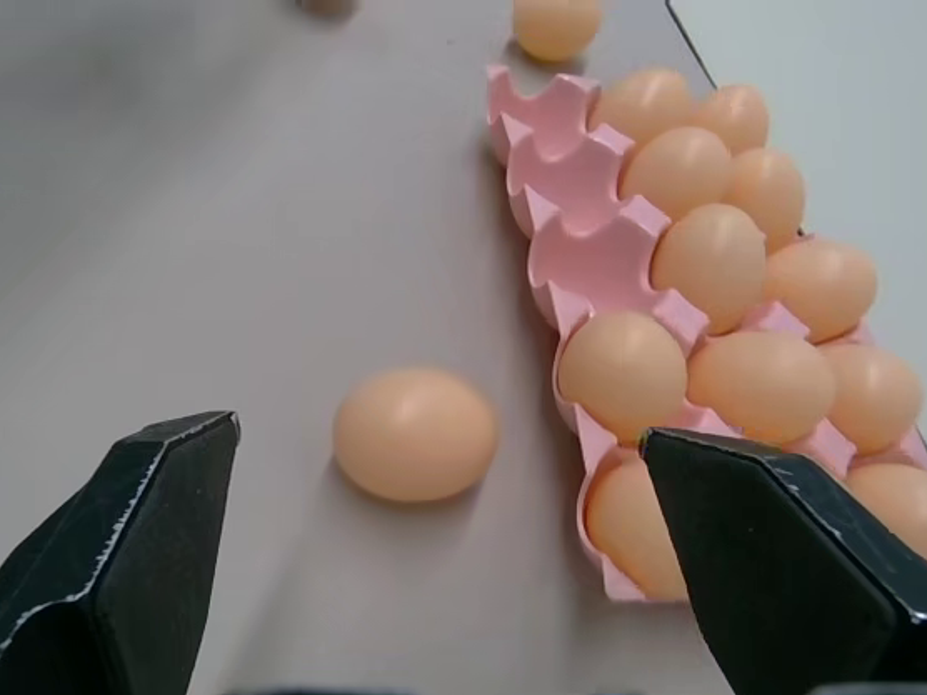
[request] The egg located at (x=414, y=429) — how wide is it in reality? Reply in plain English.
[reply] The true width of the egg located at (x=414, y=429) is 4.7 cm.
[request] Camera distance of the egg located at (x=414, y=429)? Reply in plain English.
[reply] The egg located at (x=414, y=429) lies at roughly 17.8 cm from the camera.
